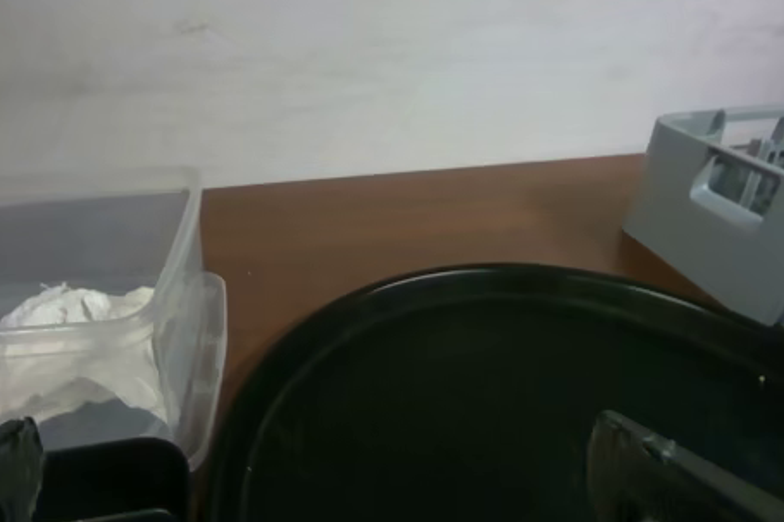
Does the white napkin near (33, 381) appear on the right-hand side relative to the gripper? no
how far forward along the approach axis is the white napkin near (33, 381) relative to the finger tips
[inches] about 6.3in
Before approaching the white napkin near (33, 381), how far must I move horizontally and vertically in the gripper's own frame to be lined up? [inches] 5.9in to the left, then 4.7in down
